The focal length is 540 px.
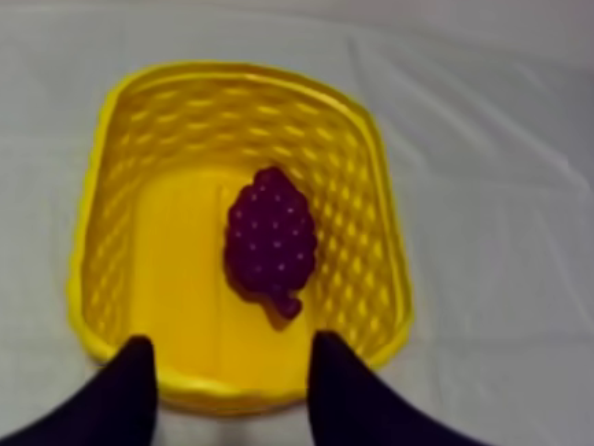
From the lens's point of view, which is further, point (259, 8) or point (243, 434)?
point (259, 8)

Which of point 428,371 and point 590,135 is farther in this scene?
point 590,135

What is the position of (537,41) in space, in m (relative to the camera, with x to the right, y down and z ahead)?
(0.317, -0.235, 0.619)

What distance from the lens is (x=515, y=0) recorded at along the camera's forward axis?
22.27 inches

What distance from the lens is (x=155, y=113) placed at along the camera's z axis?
1.135ft

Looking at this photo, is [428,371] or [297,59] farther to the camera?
[297,59]

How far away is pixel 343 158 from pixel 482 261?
161 millimetres

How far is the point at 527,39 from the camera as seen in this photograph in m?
0.61

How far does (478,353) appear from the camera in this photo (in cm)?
38.9

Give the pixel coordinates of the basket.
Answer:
[109,233]

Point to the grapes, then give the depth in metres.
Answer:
(269, 239), 0.344 metres

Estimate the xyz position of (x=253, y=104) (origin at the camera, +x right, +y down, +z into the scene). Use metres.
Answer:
(-0.030, -0.083, 0.368)

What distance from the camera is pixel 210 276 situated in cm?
37.3

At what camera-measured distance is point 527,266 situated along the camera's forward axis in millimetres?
446

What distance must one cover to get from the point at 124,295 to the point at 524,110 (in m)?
0.48

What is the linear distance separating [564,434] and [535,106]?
14.83 inches

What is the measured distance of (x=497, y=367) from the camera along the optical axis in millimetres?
386

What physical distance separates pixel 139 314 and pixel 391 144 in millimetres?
274

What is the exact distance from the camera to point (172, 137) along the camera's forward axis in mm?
373
